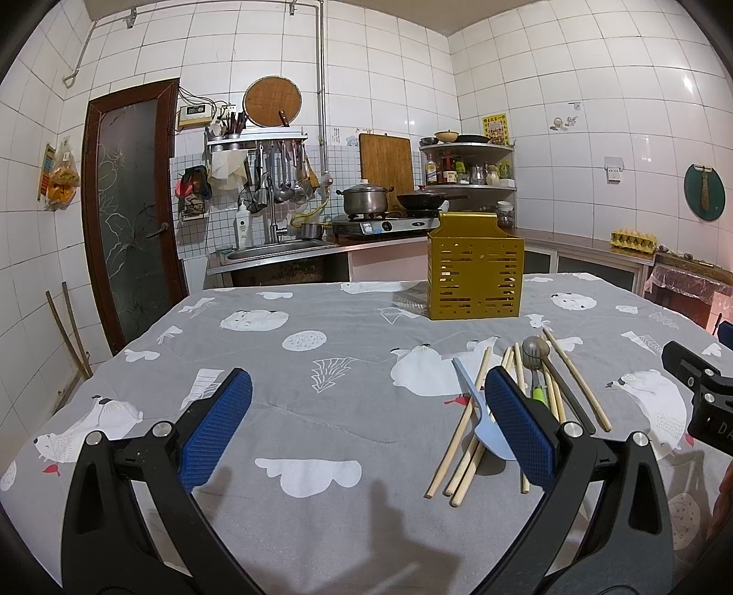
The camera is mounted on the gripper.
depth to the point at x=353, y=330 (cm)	40.8
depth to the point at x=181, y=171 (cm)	123.1
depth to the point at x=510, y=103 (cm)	165.4
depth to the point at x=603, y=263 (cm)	98.6
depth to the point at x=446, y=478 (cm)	16.0
